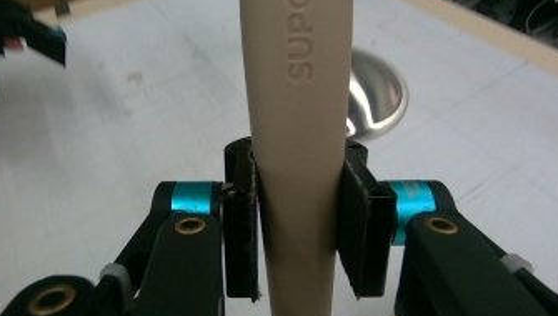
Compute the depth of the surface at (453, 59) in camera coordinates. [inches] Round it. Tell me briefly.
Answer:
Maybe 15 inches.
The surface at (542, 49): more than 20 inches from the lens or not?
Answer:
no
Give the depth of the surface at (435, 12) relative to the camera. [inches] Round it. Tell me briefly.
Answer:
18 inches, roughly.
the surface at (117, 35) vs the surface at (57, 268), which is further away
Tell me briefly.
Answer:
The surface at (117, 35) is farther.
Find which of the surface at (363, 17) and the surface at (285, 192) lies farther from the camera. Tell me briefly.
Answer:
The surface at (363, 17), it's more distant.
